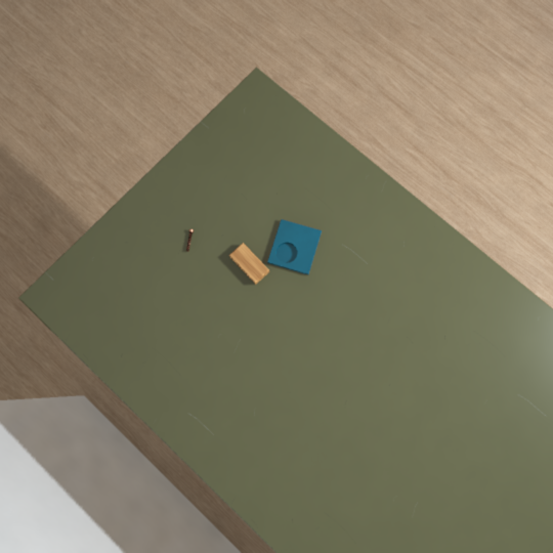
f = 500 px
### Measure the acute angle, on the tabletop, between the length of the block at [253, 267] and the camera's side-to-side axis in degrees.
47°

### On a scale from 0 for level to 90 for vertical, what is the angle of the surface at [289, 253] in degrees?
1°

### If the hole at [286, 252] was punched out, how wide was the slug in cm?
3.4 centimeters

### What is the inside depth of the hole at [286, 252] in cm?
0.7 centimeters

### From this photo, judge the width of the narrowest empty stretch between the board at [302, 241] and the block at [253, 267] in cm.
0.7 centimeters

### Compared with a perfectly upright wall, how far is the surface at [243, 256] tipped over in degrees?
90°

